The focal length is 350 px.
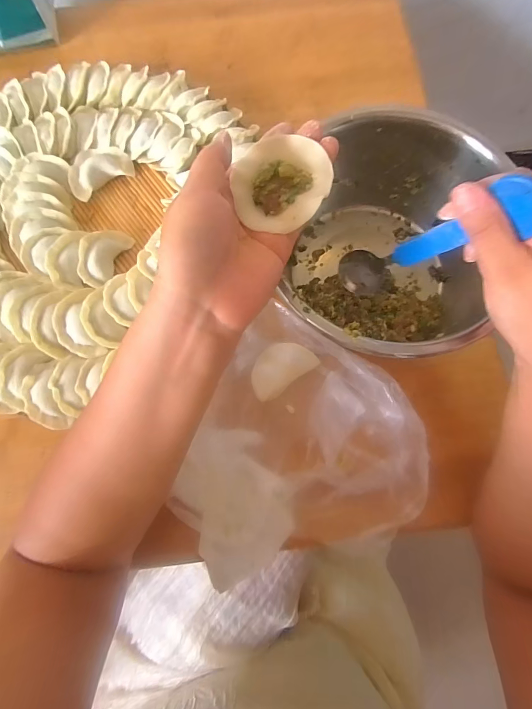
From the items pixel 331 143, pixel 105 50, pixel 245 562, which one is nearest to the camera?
pixel 331 143

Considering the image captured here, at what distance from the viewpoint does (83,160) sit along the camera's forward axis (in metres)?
0.371

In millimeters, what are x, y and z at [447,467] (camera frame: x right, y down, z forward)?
(173, 108, 337)

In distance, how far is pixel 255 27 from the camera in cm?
44.4

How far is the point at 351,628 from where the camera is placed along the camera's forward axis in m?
0.431

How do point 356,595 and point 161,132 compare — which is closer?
point 161,132

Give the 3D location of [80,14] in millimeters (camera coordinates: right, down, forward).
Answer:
(-238, -436, 452)

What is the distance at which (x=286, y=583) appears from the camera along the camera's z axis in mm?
356

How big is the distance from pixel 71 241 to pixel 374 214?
308 mm

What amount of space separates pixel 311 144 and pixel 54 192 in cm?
28.0

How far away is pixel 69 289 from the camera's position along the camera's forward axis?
334 millimetres

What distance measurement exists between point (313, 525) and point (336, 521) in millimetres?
19

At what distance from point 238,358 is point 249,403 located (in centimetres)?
4.4

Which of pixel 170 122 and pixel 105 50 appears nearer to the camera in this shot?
pixel 170 122

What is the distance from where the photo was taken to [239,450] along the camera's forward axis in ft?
1.020

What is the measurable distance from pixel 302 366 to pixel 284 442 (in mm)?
73

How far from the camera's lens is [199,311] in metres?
0.182

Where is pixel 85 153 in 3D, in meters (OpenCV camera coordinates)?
(-0.191, -0.213, 0.373)

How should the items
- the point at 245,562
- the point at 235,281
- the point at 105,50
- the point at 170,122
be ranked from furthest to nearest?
the point at 105,50, the point at 170,122, the point at 245,562, the point at 235,281

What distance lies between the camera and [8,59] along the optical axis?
439 millimetres

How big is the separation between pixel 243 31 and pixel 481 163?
13.90 inches

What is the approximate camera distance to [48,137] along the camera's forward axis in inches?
14.62

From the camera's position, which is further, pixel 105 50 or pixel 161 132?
pixel 105 50
